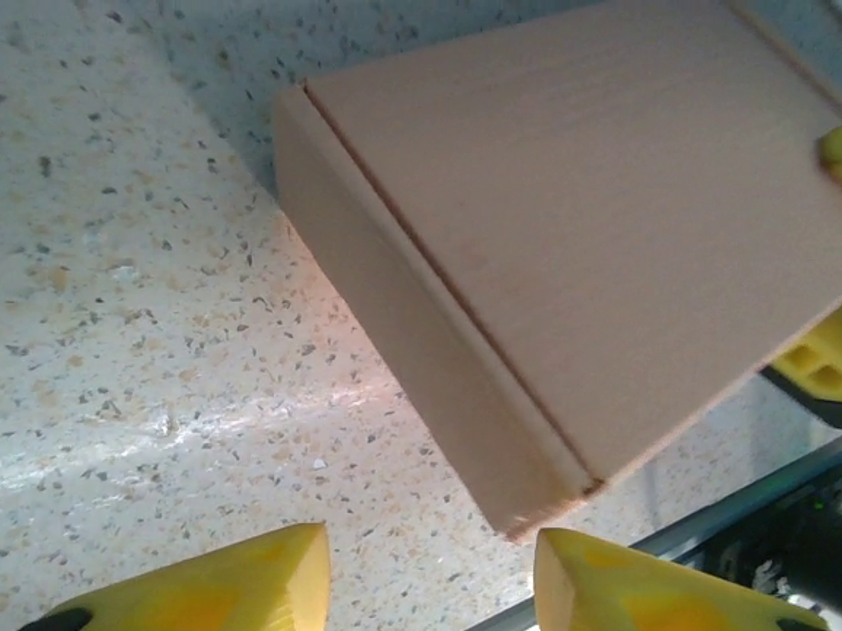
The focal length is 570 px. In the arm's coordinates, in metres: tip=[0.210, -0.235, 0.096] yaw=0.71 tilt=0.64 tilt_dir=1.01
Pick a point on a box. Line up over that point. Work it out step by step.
Box: pixel (574, 217)
Spot straight below the gripper: (257, 396)
Offset right in the picture ~ 0.048 m
Offset up in the picture ~ 0.051 m
Picture right, in the arm's axes = (cos(yaw), sin(yaw)) = (cos(0.71), sin(0.71)) = (0.758, 0.652)
Picture up, in the arm's axes = (-sin(yaw), cos(yaw)) = (-0.652, 0.758)
Move = offset right * picture right + offset up * picture up = 0.048 * (0.758, 0.652) + 0.051 * (-0.652, 0.758) = (0.003, 0.070) m
Goal = tip + move = (0.210, -0.235) + (0.003, 0.070) = (0.213, -0.165) m
Length of the move = sqrt(0.003**2 + 0.070**2) = 0.070 m
Lined up before moving (within 0.02 m)? 0.070 >= 0.02, so no
